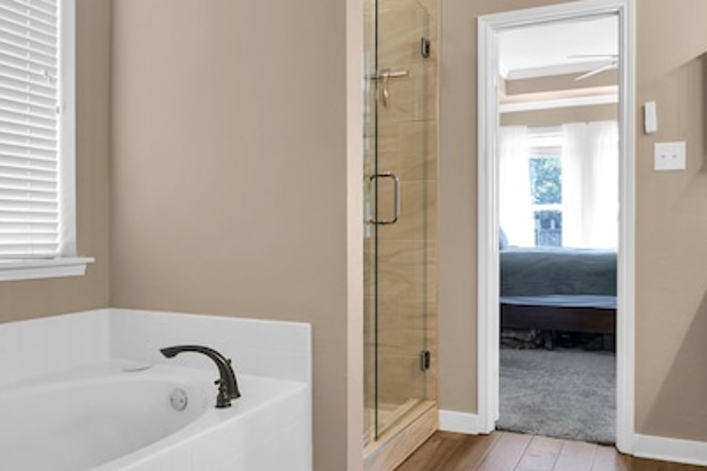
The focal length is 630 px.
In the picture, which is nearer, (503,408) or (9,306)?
(9,306)

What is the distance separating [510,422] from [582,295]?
7.42 ft

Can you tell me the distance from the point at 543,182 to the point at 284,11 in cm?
651

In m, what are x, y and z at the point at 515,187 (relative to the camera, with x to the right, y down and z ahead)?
(2.17, -0.64, 8.31)

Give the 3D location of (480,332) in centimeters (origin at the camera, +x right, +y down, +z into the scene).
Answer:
(63, 48, 309)

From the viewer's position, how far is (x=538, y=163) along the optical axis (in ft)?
26.9

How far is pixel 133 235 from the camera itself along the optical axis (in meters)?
2.62

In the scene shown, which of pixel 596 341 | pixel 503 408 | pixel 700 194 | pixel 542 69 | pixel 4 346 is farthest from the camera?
pixel 542 69

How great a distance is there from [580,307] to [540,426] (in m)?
1.93

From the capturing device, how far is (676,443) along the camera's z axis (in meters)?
2.72

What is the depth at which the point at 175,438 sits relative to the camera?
1692 millimetres

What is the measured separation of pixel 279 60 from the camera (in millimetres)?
2318

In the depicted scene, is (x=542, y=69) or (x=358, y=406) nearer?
(x=358, y=406)

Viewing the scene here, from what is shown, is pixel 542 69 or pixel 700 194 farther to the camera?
pixel 542 69

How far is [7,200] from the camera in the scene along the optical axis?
7.42ft

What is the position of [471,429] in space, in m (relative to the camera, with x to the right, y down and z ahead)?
(0.59, 0.96, 3.10)

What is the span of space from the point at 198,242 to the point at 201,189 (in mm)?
208

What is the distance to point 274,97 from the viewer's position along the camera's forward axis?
2328mm

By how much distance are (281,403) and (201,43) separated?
1.41m

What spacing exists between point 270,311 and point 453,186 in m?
1.26

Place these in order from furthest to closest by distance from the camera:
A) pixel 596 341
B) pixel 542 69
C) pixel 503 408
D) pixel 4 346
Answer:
pixel 542 69
pixel 596 341
pixel 503 408
pixel 4 346

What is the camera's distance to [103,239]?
2.66m

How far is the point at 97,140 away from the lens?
2.62 meters
